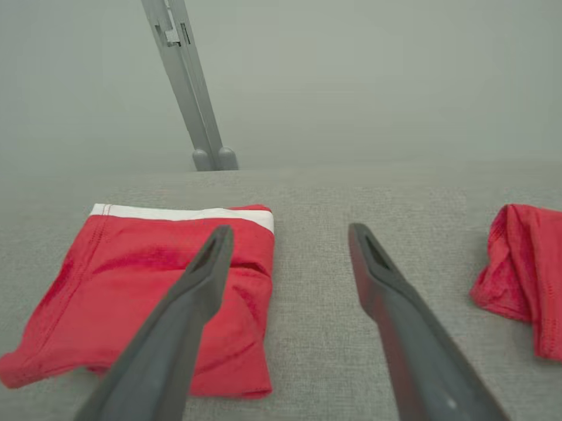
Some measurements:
more distant of the spot at <358, 211> / the spot at <300, 340> - the spot at <358, 211>
sensor-to-spot at <376, 94> distance - 22.4 inches
closest between the spot at <369, 371> and the spot at <517, 51> - the spot at <369, 371>
the spot at <28, 85> z distance from camera - 24.6 inches
the spot at <300, 340> ↔ the spot at <376, 94> distance - 20.2 inches
the spot at <161, 82> range from camera - 23.5 inches
